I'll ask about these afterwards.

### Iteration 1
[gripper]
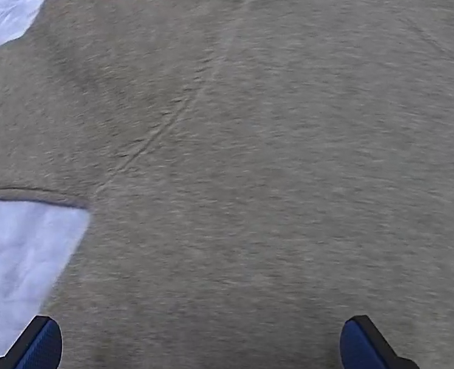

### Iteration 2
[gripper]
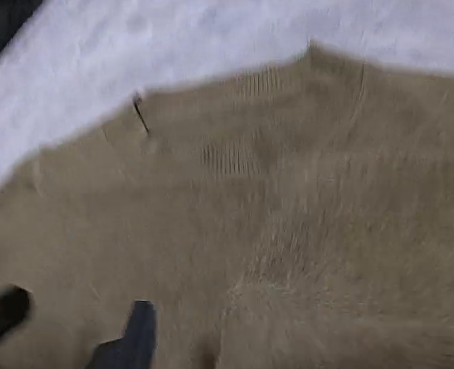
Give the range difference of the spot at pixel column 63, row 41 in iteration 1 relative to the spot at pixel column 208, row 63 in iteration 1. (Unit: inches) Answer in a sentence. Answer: Relative to the camera, the spot at pixel column 63, row 41 in iteration 1 is deeper than the spot at pixel column 208, row 63 in iteration 1 by 1.3 in.
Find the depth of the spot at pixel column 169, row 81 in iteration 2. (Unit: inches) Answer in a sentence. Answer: Seen from the camera, the spot at pixel column 169, row 81 in iteration 2 lies at a depth of 11.3 in.
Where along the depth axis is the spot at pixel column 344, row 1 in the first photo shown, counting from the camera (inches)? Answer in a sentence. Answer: The camera is separated from the spot at pixel column 344, row 1 in the first photo shown by 8.4 in.
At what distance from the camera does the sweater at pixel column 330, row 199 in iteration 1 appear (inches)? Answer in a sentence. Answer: The distance between the camera and the sweater at pixel column 330, row 199 in iteration 1 comes out to 6.3 in.
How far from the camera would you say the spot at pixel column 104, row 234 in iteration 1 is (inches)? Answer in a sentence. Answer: The camera is separated from the spot at pixel column 104, row 234 in iteration 1 by 7.2 in.
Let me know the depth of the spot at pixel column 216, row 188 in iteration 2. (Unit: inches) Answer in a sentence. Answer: The distance between the lens and the spot at pixel column 216, row 188 in iteration 2 is 8.3 in.
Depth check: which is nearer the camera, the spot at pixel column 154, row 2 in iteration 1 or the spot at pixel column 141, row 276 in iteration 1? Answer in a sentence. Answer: Between the spot at pixel column 154, row 2 in iteration 1 and the spot at pixel column 141, row 276 in iteration 1, the lens is nearest to the spot at pixel column 141, row 276 in iteration 1.
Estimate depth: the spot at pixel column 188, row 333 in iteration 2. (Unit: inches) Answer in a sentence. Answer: The spot at pixel column 188, row 333 in iteration 2 appears at a camera distance of 6.6 in.
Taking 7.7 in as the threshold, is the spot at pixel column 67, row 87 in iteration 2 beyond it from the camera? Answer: yep
